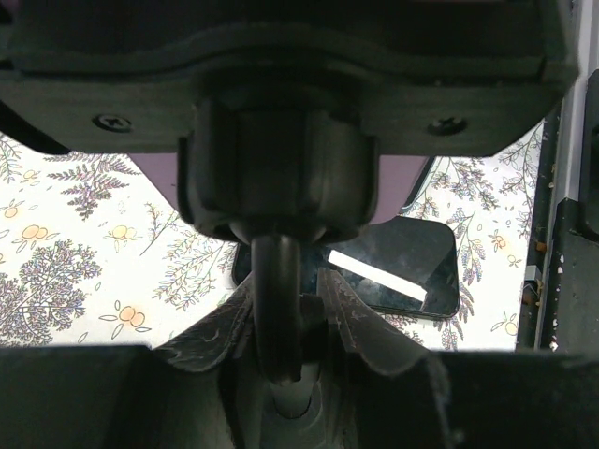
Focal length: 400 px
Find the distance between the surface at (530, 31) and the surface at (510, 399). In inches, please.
1.6 inches
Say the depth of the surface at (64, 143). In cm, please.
6.7 centimeters
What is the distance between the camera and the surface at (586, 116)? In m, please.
0.345 meters
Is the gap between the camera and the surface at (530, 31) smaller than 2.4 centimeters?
no
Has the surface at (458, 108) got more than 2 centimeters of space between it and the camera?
yes
